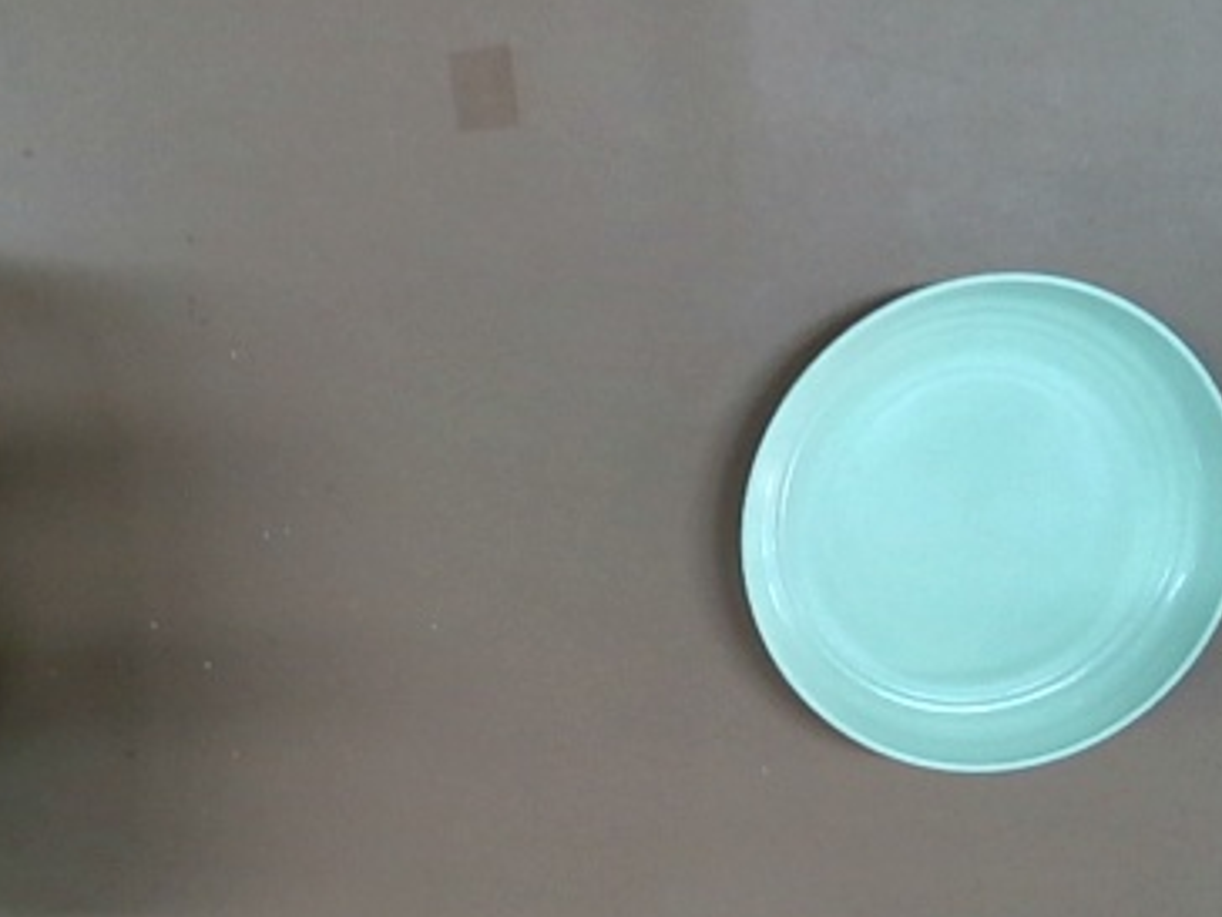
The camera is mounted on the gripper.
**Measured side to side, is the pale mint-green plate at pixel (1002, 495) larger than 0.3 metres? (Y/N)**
N

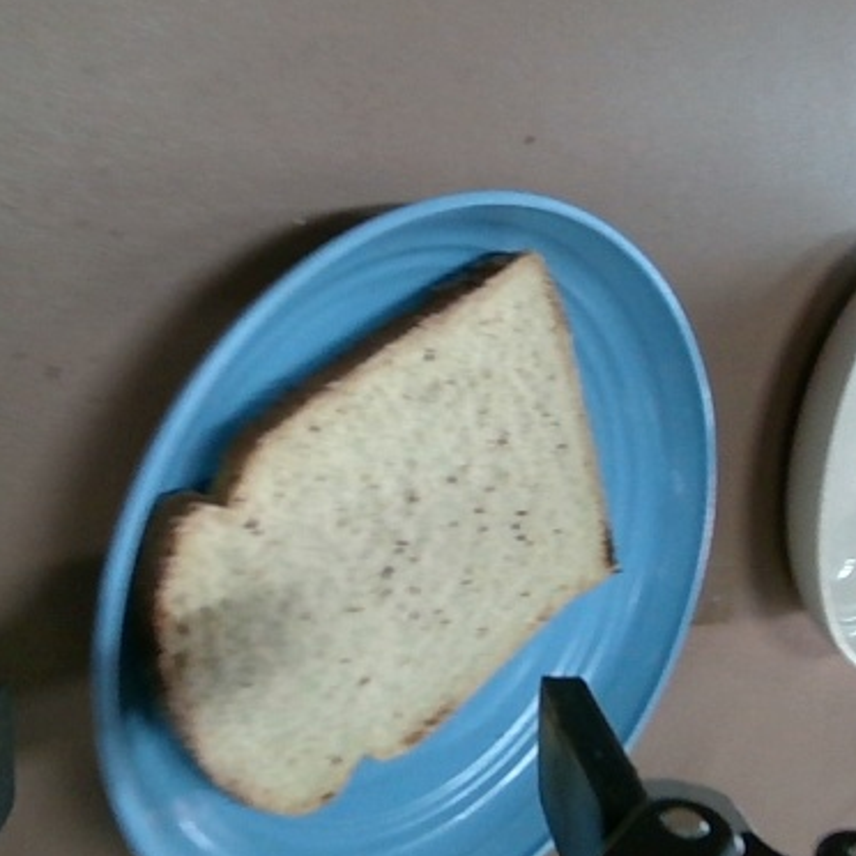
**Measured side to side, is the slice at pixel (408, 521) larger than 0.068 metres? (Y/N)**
Y

